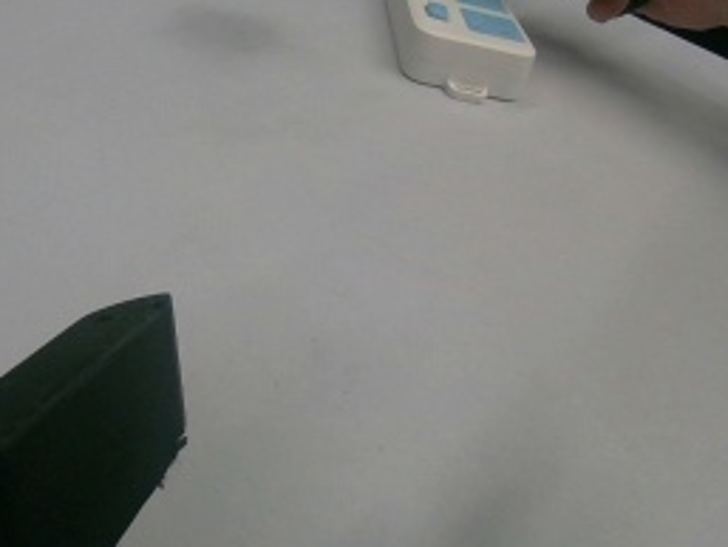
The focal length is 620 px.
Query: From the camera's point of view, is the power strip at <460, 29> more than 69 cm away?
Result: Nope
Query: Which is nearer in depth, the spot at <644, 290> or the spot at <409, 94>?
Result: spot at <644, 290>
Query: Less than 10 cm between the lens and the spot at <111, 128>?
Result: Nope
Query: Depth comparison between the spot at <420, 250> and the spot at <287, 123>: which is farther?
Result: spot at <287, 123>
